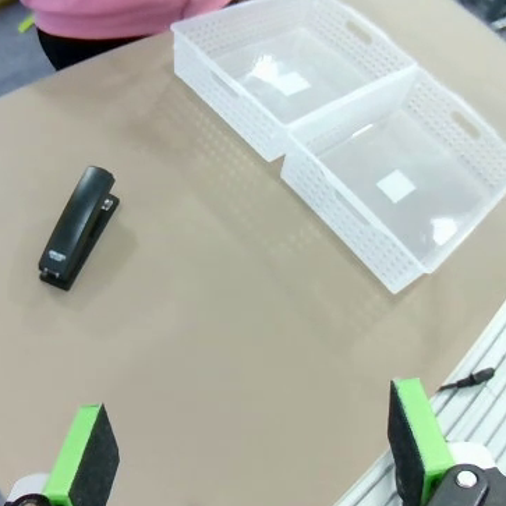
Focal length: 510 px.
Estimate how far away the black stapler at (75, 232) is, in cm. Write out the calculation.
Physical size ≈ 11.9 cm
Endpoints: (48, 282), (109, 173)
Size in pixels = √((109 - 48)² + (282 - 173)²) = 125 px
Distance = focal length · physical size / size in pixels = 510 · 11.9 / 125 = 48.6 cm
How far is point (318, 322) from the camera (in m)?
0.50
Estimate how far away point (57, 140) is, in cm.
56.9
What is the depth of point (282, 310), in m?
0.50
